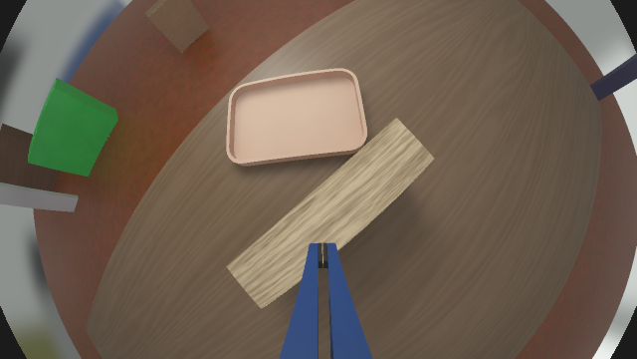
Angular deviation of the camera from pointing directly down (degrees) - 10 deg
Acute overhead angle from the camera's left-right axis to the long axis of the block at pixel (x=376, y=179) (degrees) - 41 deg
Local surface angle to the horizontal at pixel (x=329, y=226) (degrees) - 0 deg
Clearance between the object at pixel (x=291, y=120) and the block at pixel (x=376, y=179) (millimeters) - 15 mm
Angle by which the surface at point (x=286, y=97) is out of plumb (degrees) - 90 deg
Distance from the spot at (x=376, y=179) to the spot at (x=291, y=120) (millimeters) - 175 mm
